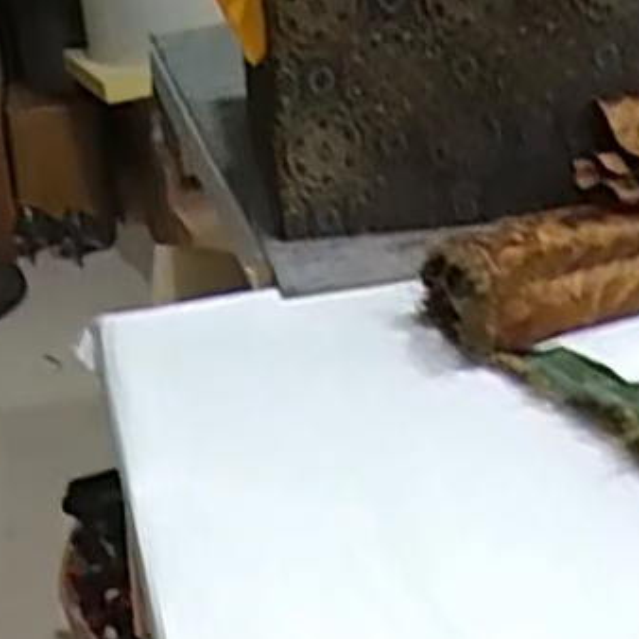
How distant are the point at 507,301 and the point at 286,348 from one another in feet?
0.498

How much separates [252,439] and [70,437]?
1.240 metres

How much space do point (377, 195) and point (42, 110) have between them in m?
1.638

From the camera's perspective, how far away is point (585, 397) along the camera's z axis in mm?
640

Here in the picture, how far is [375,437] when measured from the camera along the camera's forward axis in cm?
67.3

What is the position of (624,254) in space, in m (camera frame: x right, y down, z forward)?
(0.181, -0.039, 0.711)

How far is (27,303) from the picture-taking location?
7.716 ft

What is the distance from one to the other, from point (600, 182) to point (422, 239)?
0.418ft

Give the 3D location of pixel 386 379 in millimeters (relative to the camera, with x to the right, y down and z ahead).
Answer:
(40, 35, 718)

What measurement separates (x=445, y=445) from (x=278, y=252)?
0.727ft

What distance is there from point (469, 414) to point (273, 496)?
11.8 centimetres

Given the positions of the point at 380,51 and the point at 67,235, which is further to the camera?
the point at 67,235

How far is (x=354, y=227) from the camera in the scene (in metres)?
0.832

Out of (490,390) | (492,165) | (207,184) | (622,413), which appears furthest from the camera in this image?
(207,184)

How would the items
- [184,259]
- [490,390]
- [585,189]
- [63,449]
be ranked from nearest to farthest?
[490,390] → [585,189] → [184,259] → [63,449]

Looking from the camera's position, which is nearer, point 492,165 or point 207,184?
point 492,165

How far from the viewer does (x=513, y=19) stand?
2.601ft

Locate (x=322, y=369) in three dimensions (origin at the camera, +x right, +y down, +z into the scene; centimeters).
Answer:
(0.2, 3.1, 73.9)

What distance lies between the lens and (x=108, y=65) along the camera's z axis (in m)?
2.069

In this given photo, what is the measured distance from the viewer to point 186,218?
2269 mm

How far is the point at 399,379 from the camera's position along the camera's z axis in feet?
2.344

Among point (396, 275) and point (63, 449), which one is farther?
point (63, 449)

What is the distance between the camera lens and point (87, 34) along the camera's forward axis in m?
2.515
